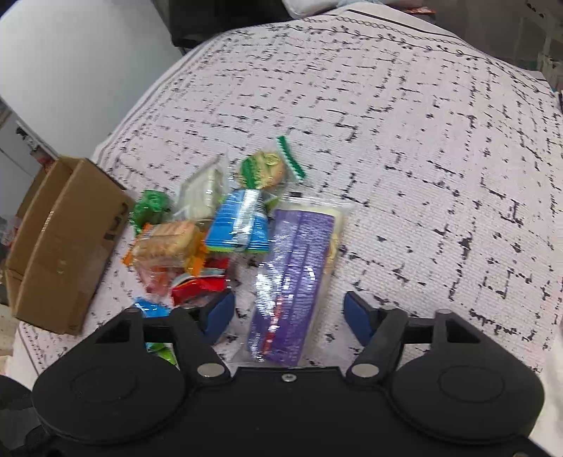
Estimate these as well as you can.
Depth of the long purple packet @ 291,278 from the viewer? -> about 145 mm
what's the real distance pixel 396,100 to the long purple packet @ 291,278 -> about 223 mm
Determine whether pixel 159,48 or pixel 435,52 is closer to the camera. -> pixel 435,52
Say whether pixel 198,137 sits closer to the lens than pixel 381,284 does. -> nope
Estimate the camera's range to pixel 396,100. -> about 239 mm
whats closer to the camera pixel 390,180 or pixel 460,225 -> pixel 460,225
